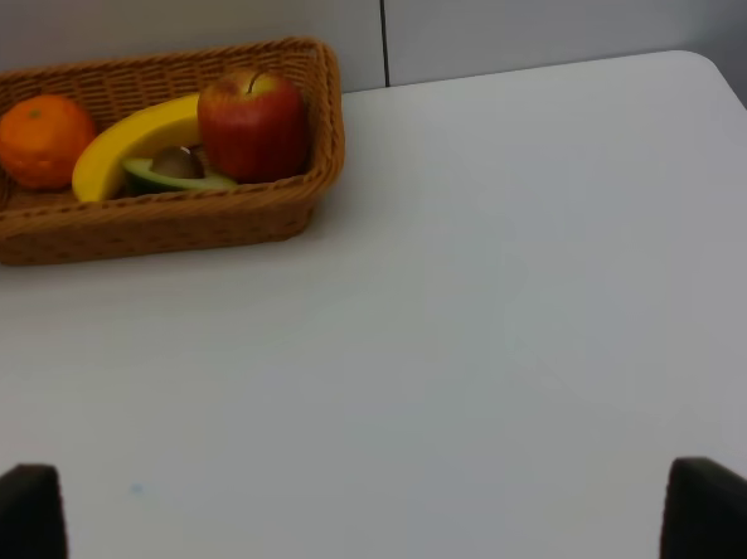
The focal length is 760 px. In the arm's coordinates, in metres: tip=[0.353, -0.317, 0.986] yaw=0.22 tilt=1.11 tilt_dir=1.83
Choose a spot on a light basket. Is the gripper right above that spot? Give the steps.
Light basket: at (144, 227)
Where the gripper would land: below the image
Error right in the image ≈ -0.154 m
Error up in the image ≈ 0.321 m
Image right, in the arm's axes = (cos(yaw), sin(yaw)) = (cos(0.22), sin(0.22)) = (0.976, 0.218)
Image up, in the arm's axes = (-sin(yaw), cos(yaw)) = (-0.218, 0.976)
Move = error right * image right + error up * image up = -0.154 * (0.976, 0.218) + 0.321 * (-0.218, 0.976) = (-0.220, 0.280) m
Goal = tip + move = (0.353, -0.317) + (-0.220, 0.280) = (0.133, -0.037) m
Length of the move = sqrt((-0.220)^2 + 0.280^2) = 0.356 m
Lined up (within 0.02 m)? 0.356 >= 0.02, so no
